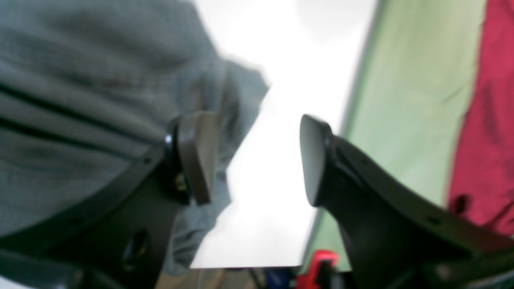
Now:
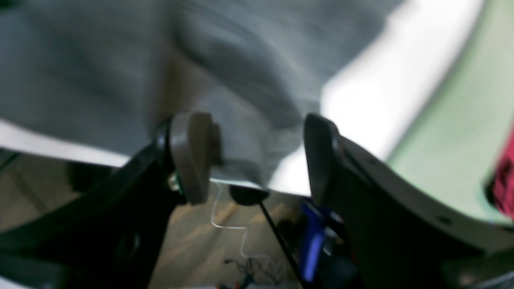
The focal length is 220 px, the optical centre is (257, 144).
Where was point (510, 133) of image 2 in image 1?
[444, 170]
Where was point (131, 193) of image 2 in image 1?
on the gripper
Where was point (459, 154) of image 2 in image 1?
hidden
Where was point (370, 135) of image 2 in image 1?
[296, 196]
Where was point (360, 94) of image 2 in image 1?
[272, 161]
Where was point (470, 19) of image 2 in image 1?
[359, 85]
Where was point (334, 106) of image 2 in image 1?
[248, 175]
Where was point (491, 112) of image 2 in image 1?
[415, 156]
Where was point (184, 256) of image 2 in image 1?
out of view
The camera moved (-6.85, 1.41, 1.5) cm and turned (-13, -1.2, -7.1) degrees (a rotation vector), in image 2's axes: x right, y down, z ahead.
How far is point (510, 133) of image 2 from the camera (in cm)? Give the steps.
Same point in image 1: (444, 170)
Lens distortion: too large to triangulate
Depth ≈ 27.6 cm
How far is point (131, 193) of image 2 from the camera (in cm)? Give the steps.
Same point in image 1: it moves with the camera, so can't triangulate
Depth ≈ 6.7 cm
